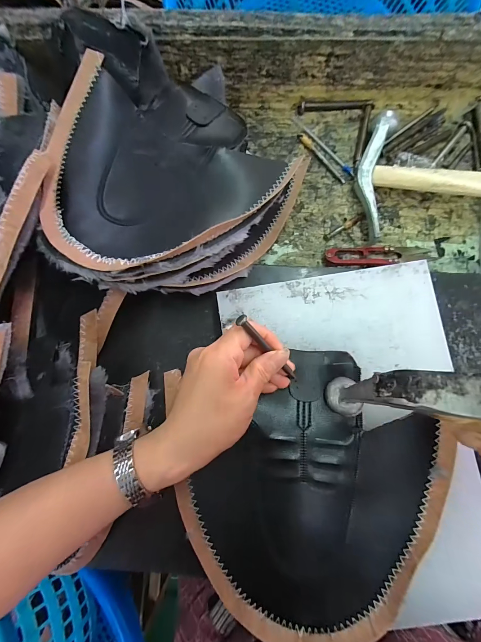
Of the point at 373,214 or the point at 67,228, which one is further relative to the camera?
the point at 373,214

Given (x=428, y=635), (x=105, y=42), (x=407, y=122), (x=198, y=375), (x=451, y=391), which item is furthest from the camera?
(x=407, y=122)

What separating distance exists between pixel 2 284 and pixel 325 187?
1.109 feet

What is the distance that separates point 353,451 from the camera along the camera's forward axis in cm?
23.4

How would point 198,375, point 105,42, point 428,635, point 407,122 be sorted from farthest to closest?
1. point 407,122
2. point 105,42
3. point 428,635
4. point 198,375

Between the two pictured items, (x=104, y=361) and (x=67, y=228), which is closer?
(x=67, y=228)

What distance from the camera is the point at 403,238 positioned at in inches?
13.08

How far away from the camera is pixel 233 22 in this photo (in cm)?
28.7

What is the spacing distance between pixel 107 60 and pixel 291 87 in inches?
8.00

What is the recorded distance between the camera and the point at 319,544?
0.232m

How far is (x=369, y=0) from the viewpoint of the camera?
0.631m

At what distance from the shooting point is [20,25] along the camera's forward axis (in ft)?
0.957

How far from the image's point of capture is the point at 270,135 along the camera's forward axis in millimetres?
356

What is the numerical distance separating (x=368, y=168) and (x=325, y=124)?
8.9 cm

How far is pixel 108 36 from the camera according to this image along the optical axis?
278 mm

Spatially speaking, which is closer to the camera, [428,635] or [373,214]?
[428,635]

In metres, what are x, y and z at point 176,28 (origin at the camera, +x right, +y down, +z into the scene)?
(-0.066, -0.296, 0.291)

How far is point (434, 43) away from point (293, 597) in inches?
20.39

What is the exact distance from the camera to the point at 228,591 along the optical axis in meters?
0.221

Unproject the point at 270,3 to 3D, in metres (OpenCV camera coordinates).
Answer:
(0.063, -0.695, 0.644)

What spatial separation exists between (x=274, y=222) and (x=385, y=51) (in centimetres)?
19.6

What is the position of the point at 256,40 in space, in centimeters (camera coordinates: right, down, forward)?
(1.5, -28.4, 29.6)

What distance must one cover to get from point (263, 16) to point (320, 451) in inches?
16.27
